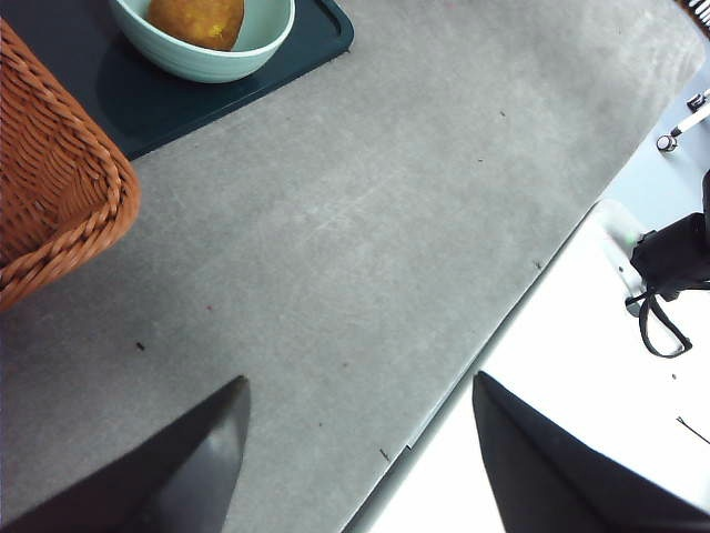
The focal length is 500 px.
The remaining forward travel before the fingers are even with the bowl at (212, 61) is 23.6 cm.
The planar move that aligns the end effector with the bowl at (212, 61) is 9.5 cm left and 8.1 cm up.
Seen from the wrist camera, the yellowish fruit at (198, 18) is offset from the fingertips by 10.7 cm left.
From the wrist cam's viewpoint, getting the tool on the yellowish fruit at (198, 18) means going up.
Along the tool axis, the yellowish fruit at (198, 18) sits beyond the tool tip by 25.6 cm.
